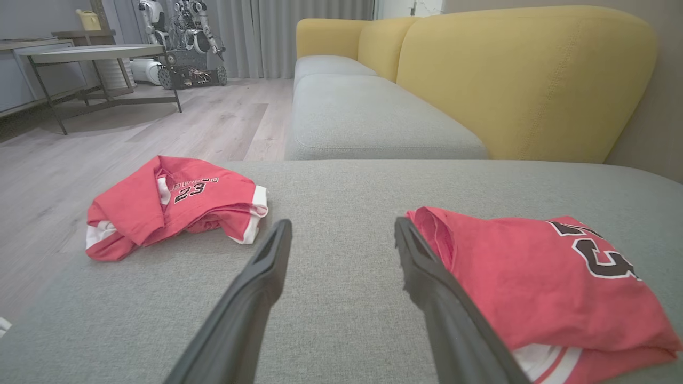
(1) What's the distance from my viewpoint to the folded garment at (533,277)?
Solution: The folded garment at (533,277) sits about 21.6 cm away.
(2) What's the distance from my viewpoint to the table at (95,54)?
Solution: The table at (95,54) sits about 147.7 cm away.
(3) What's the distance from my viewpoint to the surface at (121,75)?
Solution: The surface at (121,75) sits about 244.6 cm away.
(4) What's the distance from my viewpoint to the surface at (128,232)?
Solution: The surface at (128,232) sits about 26.7 cm away.
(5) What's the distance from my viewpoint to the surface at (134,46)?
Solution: The surface at (134,46) sits about 169.2 cm away.
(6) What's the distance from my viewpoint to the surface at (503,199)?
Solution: The surface at (503,199) sits about 37.7 cm away.
